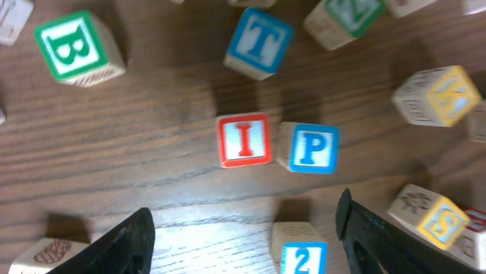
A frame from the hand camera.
Were this image turned on its side counterclockwise, would the yellow-faced cube at column 422, row 209 be shown above or below the red-lettered cube at column 244, row 133?

above

Would denying that the yellow-faced cube at column 422, row 209 is to the left of the red-lettered cube at column 244, row 133 be a mistake?

no

Sorting the green-faced cube at column 339, row 20 and the yellow-faced cube at column 422, row 209 by pixel row counted from the top, largest first, which ends up first in the list: the yellow-faced cube at column 422, row 209 or the green-faced cube at column 339, row 20?

the yellow-faced cube

